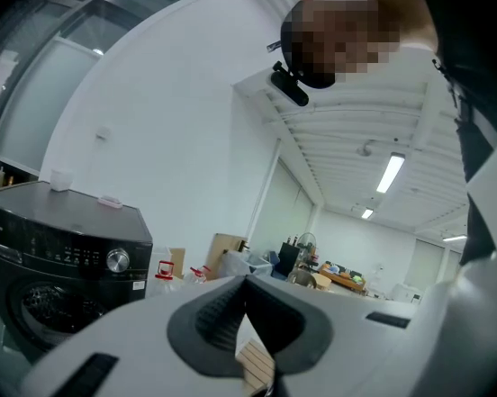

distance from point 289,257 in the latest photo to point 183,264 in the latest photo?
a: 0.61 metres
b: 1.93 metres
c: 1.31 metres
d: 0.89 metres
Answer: b
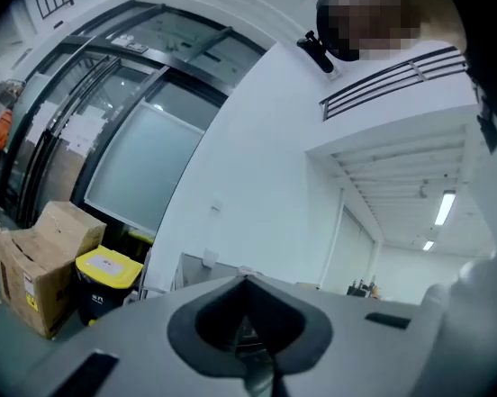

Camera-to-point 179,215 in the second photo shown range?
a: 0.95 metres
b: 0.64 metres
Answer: a
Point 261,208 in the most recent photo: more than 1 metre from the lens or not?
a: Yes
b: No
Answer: a
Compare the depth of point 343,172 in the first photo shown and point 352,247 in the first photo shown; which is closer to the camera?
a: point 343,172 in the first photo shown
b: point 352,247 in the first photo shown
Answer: a
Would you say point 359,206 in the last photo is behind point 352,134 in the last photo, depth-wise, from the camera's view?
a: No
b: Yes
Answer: b
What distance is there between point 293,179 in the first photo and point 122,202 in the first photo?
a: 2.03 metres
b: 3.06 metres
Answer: b
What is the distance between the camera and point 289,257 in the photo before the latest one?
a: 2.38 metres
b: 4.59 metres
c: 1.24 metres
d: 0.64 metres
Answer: a
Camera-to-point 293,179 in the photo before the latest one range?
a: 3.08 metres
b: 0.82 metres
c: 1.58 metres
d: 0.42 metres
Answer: a
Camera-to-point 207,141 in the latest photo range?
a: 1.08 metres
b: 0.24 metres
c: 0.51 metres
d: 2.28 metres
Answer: a
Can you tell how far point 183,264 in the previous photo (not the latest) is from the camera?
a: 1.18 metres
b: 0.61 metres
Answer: a
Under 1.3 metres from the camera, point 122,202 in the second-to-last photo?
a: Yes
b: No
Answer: a
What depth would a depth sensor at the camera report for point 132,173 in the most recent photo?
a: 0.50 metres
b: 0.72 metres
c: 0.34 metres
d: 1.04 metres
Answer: d
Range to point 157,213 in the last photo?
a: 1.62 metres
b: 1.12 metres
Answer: b
